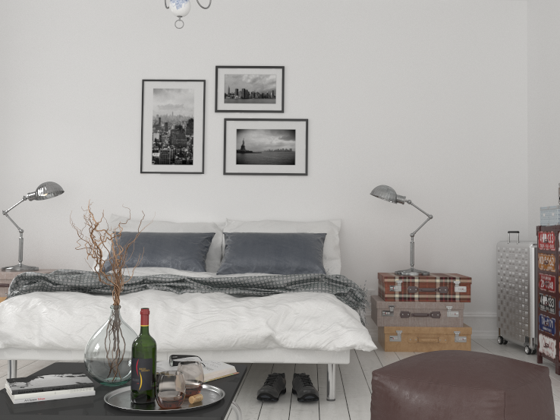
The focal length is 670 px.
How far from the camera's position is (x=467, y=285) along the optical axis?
4.95 meters

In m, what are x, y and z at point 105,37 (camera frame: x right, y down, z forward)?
(-1.51, -1.49, 5.86)

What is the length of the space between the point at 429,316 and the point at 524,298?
0.71 m

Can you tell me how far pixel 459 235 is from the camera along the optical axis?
18.6 ft

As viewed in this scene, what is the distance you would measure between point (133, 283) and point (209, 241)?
4.90ft

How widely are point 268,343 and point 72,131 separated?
3.29m

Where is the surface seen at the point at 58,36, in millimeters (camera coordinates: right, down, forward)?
(-1914, -1506, 5883)

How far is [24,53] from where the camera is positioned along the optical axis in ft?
19.3

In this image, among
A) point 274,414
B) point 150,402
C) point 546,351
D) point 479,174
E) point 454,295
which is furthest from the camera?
point 479,174

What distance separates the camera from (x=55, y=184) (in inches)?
209

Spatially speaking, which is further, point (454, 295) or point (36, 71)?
point (36, 71)

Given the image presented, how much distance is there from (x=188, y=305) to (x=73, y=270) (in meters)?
1.00

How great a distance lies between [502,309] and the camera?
526 centimetres

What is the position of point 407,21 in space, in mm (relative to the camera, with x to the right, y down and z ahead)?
(1102, -1621, 5749)

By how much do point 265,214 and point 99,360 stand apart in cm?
344

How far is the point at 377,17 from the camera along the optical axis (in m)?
5.76

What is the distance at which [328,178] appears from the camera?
18.8 ft

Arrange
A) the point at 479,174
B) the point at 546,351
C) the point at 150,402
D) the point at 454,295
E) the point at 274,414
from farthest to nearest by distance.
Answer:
the point at 479,174
the point at 454,295
the point at 546,351
the point at 274,414
the point at 150,402

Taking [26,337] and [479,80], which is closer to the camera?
[26,337]

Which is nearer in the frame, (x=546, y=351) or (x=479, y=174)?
(x=546, y=351)

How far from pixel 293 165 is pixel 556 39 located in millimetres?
2295

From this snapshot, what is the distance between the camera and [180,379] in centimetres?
214

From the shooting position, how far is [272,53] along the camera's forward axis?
5790 millimetres
